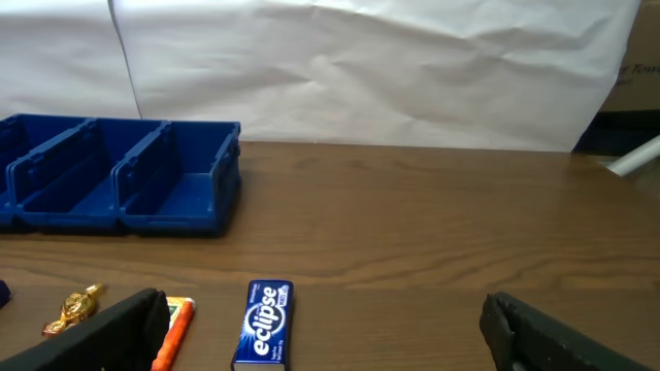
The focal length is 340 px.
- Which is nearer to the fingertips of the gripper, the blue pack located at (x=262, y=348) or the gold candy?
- The blue pack, it's closer.
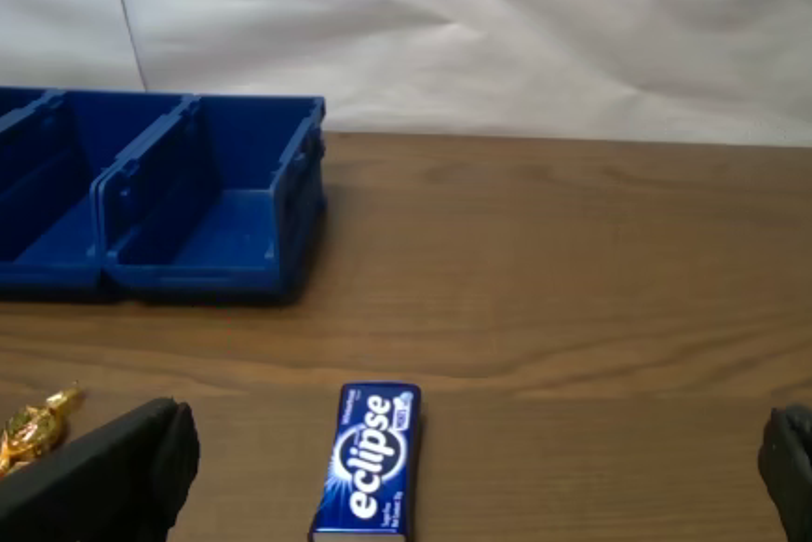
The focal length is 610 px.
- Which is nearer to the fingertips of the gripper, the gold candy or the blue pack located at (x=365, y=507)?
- The blue pack, it's closer.
